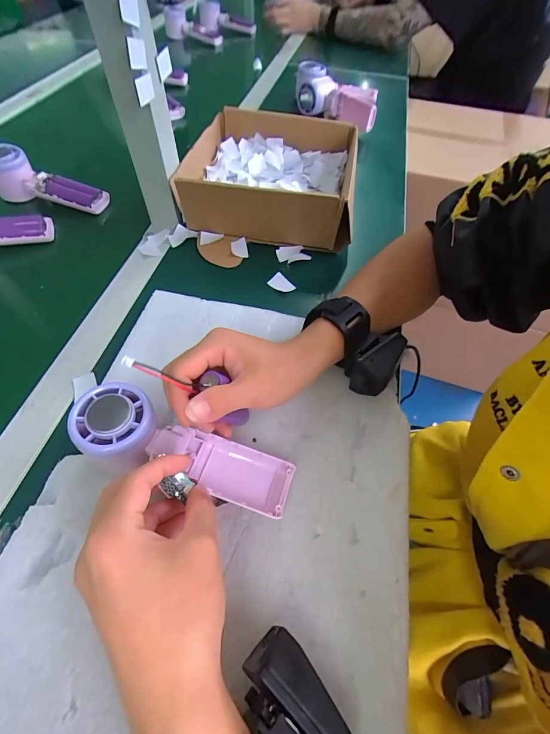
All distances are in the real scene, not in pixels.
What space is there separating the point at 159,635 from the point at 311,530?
12.9 centimetres

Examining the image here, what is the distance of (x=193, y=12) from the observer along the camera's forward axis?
100.2cm

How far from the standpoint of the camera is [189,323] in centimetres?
35.6

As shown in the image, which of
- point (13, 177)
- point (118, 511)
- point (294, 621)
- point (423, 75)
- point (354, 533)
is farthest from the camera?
point (423, 75)

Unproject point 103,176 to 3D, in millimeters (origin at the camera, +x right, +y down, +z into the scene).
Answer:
(-327, -362, 647)

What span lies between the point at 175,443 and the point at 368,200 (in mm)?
473

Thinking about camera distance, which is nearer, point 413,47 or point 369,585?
point 369,585

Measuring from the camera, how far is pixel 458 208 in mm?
297

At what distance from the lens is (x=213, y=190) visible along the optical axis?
38.8cm

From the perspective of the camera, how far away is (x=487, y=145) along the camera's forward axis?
0.976 m

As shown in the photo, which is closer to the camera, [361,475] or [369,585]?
[369,585]

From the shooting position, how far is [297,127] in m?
0.495

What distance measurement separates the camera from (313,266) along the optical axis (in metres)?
0.423

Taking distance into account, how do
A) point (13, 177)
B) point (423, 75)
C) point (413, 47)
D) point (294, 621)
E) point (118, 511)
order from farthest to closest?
point (423, 75) > point (413, 47) > point (13, 177) > point (294, 621) > point (118, 511)

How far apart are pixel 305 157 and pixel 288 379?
1.367 ft

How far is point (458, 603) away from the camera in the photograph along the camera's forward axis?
0.326 m

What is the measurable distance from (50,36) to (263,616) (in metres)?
1.334

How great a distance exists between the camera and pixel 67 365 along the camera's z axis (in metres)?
0.334

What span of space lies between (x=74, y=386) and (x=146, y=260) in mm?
186

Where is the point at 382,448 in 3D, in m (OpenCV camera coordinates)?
(0.092, 0.069, 0.288)

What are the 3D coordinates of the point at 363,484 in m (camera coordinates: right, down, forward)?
(0.071, 0.094, 0.272)

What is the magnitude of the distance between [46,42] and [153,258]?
38.11 inches

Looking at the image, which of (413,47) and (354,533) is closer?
(354,533)
